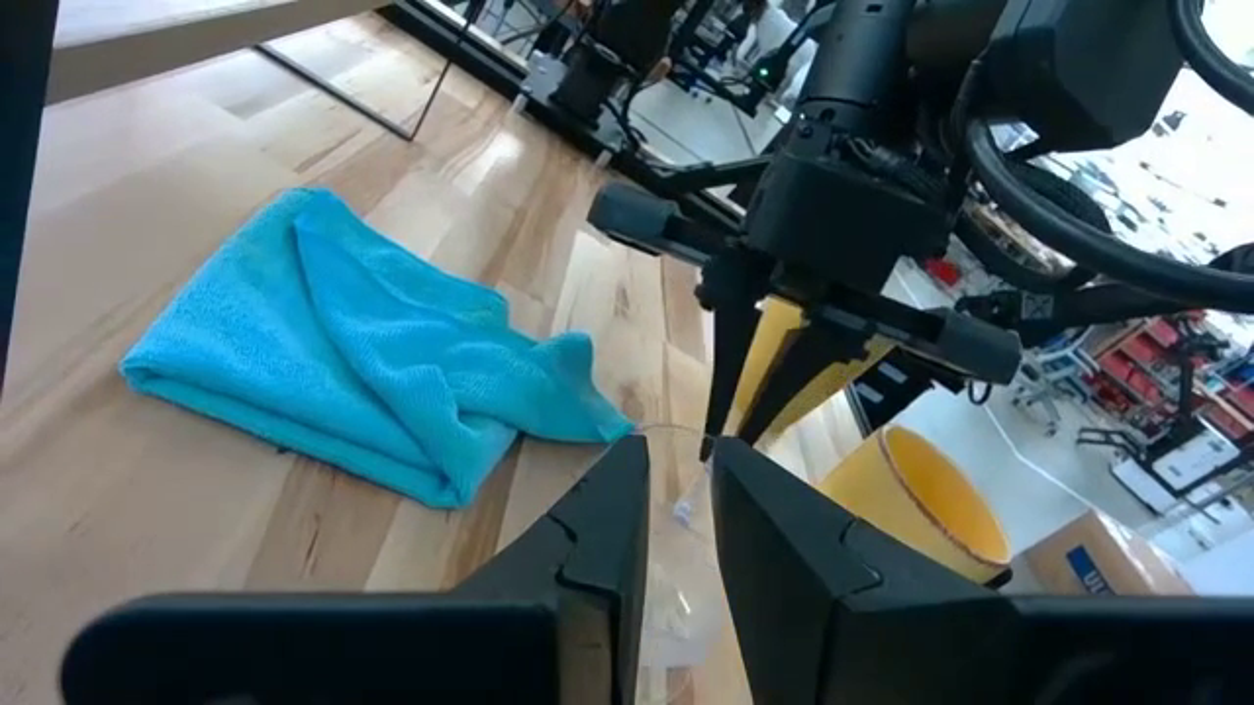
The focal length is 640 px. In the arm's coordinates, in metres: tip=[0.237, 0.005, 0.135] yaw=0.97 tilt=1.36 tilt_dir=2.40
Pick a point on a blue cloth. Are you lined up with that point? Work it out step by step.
Blue cloth: at (324, 343)
Where the gripper would land if lowered straight down: below the picture
Offset right in the picture ≈ -0.080 m
Offset up in the picture ≈ 0.147 m
Picture right, in the arm's axes = (cos(yaw), sin(yaw)) = (cos(0.97), sin(0.97)) = (0.565, 0.825)
Picture up, in the arm's axes = (-sin(yaw), cos(yaw)) = (-0.825, 0.565)
Move = offset right * picture right + offset up * picture up = -0.080 * (0.565, 0.825) + 0.147 * (-0.825, 0.565) = (-0.166, 0.017) m
Goal = tip + move = (0.237, 0.005) + (-0.166, 0.017) = (0.071, 0.022) m
Length of the move = sqrt((-0.166)^2 + 0.017^2) = 0.167 m
Lined up (within 0.02 m)? 0.167 >= 0.02, so no
